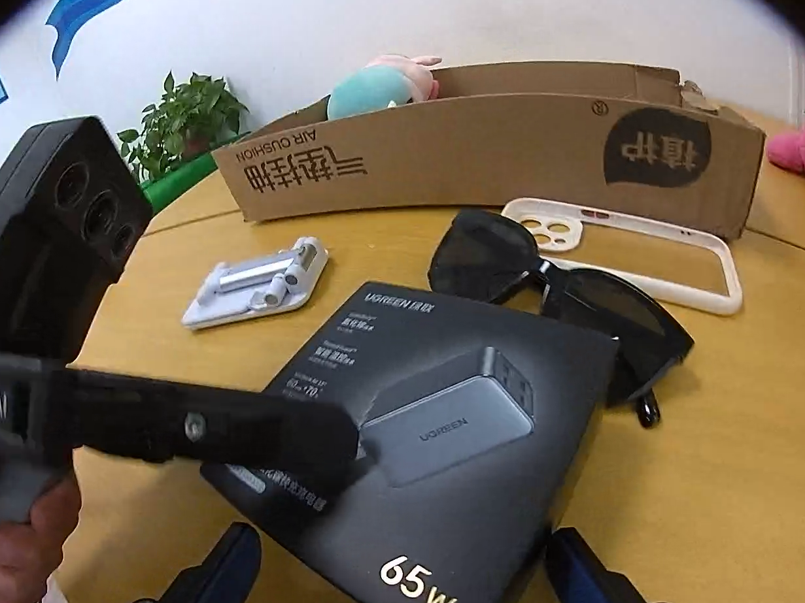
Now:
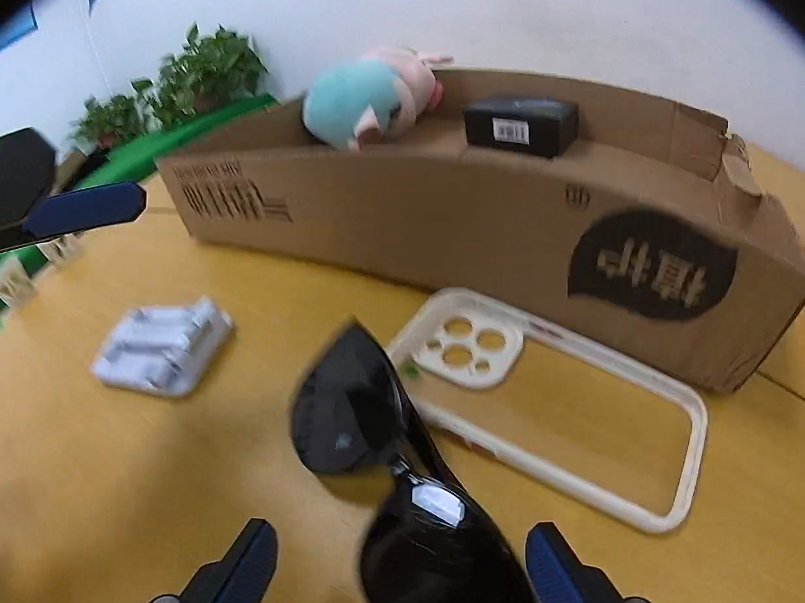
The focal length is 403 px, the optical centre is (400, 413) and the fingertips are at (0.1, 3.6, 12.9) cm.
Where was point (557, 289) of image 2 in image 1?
[598, 182]
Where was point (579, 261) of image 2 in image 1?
[609, 156]
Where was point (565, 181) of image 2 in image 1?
[588, 99]
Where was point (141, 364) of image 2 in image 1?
[244, 296]
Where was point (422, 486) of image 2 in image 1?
[574, 274]
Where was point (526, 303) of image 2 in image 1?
[575, 200]
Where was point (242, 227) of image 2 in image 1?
[308, 194]
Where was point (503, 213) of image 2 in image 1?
[550, 131]
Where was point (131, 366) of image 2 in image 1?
[231, 302]
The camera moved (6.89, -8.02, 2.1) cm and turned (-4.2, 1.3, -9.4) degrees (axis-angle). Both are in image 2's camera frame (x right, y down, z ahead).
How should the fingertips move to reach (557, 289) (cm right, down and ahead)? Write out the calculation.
Same point in image 1: (598, 182)
Lens distortion: too large to triangulate
Depth: about 16.7 cm
Right of the camera: about 7.1 cm
Down from the camera: about -5.6 cm
From the fingertips = (right, down, depth) - fingertips = (7.1, -5.6, 16.7) - (0.1, 3.6, 12.9) = (7.0, -9.2, 3.8) cm
Would the fingertips close on that exact spot? no
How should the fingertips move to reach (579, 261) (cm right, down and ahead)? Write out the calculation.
Same point in image 1: (609, 156)
Lens distortion: too large to triangulate
Depth: about 14.8 cm
Right of the camera: about 7.5 cm
Down from the camera: about -6.4 cm
From the fingertips = (right, down, depth) - fingertips = (7.5, -6.4, 14.8) - (0.1, 3.6, 12.9) = (7.4, -10.0, 1.9) cm
Would the fingertips close on that exact spot? no
